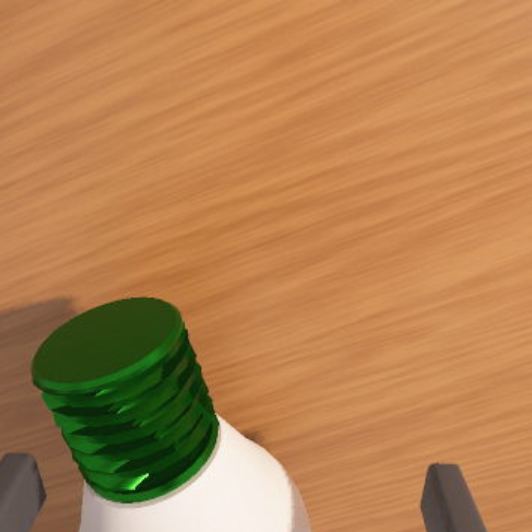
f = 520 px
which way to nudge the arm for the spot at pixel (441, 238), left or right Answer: right
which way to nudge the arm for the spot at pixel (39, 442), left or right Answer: left
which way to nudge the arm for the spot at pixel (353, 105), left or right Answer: right
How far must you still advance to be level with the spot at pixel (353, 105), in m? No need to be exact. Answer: about 0.03 m
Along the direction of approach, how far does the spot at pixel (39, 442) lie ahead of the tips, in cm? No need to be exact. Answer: about 2 cm
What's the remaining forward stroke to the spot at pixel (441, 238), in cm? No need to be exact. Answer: about 3 cm
